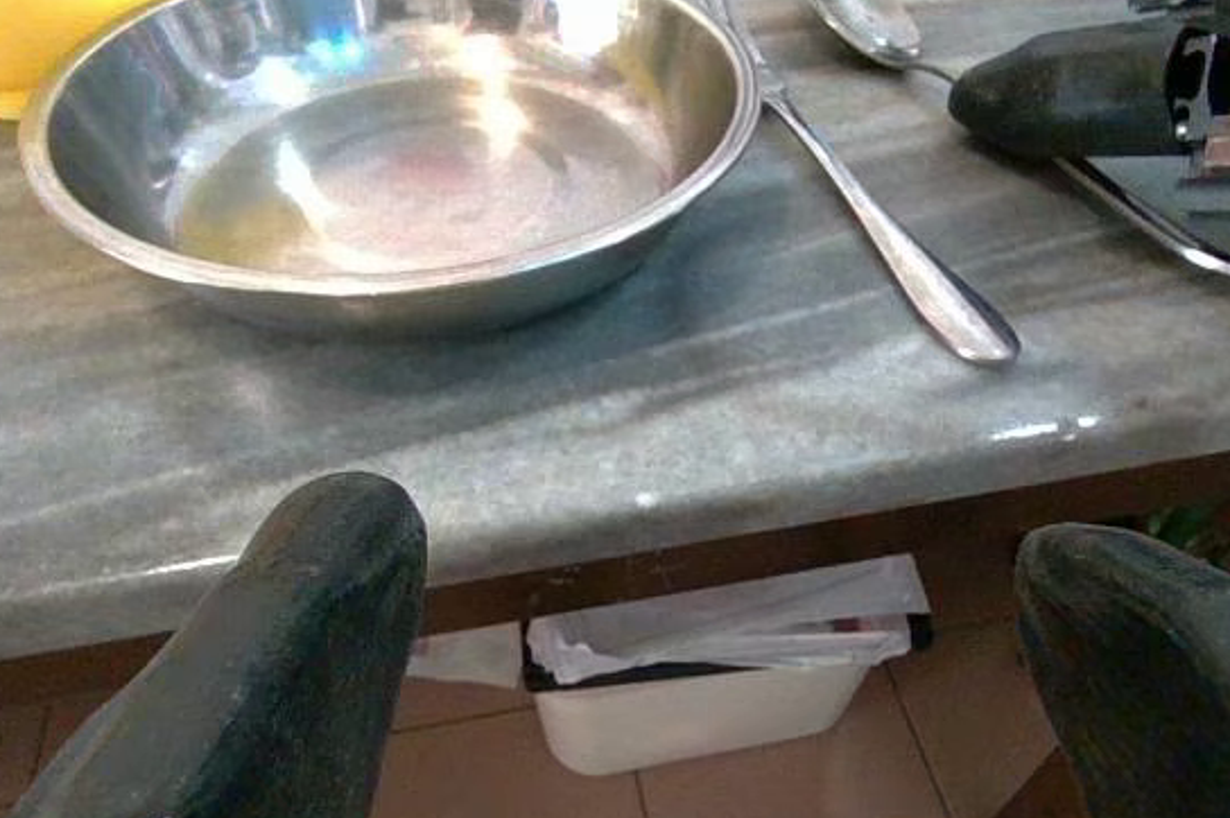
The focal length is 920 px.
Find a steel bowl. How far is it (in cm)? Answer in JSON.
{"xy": [414, 141], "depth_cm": 23.5}
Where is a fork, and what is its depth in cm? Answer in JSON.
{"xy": [957, 315], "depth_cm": 19.6}
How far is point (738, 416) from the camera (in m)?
0.181
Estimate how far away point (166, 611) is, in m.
0.160
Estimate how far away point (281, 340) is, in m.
0.192
